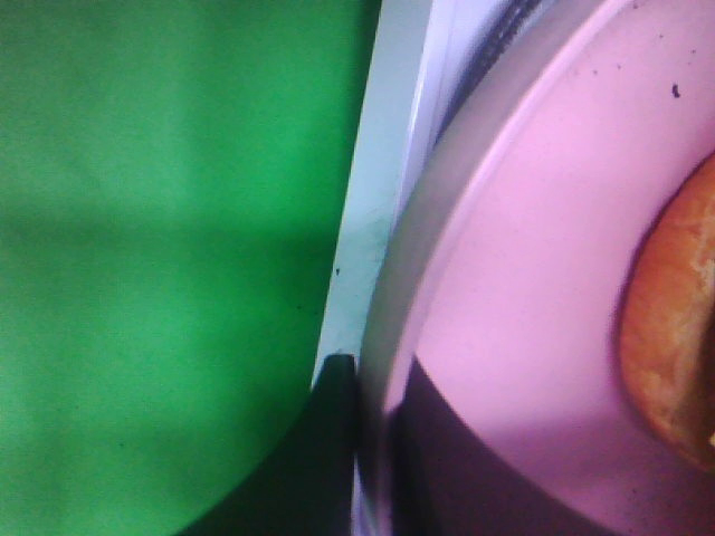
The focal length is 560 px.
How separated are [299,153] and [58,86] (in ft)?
0.235

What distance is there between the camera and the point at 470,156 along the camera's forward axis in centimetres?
8.5

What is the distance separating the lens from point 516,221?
12.0 cm

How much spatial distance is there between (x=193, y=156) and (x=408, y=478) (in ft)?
0.409

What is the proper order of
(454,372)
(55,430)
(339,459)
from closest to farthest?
(339,459), (454,372), (55,430)

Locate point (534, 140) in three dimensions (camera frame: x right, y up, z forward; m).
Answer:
(0.035, 0.022, 0.112)

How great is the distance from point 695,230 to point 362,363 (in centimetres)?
9.0

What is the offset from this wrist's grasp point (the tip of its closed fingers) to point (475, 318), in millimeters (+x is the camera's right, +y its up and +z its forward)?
(26, 16, 4)

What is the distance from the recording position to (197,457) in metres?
0.189

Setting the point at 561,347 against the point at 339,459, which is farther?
the point at 561,347

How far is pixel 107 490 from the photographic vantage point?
17.6 cm

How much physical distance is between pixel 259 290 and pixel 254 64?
73 mm

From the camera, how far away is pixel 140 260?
0.168 metres

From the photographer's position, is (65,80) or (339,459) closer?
(339,459)

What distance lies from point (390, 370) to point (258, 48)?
4.76 inches

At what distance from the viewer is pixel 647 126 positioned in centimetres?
12.5

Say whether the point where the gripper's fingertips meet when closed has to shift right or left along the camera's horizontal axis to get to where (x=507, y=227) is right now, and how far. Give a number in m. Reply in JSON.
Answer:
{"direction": "right", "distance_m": 0.032}

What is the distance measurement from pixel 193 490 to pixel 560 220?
14.8 cm

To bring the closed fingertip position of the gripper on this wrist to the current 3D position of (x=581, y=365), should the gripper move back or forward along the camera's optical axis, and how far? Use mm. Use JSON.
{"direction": "forward", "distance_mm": 25}

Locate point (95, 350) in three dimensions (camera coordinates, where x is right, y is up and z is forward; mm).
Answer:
(-77, -30, 166)

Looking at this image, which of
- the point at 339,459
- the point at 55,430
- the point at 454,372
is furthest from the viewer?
the point at 55,430

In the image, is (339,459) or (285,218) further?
(285,218)

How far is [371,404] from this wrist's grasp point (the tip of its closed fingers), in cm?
2.3

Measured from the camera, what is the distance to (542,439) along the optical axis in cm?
14.3

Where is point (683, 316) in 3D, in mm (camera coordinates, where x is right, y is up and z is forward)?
(77, -16, 134)

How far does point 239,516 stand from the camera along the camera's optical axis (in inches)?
2.40

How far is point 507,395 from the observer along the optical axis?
13.5 cm
